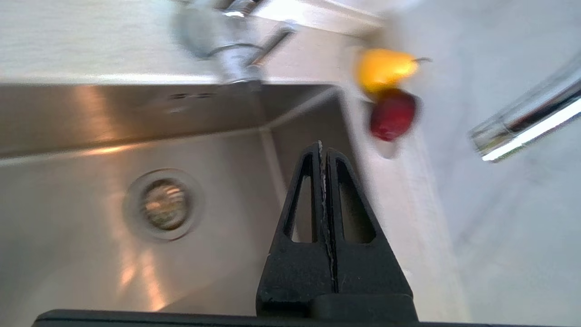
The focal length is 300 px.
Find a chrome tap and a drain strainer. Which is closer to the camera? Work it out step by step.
Chrome tap: at (219, 32), depth ≈ 26.6 cm
Drain strainer: at (162, 205), depth ≈ 49.0 cm
Compare the depths: 26.6 < 49.0
Answer: chrome tap
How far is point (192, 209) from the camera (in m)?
0.521
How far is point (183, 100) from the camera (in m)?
0.365
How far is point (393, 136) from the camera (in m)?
0.503
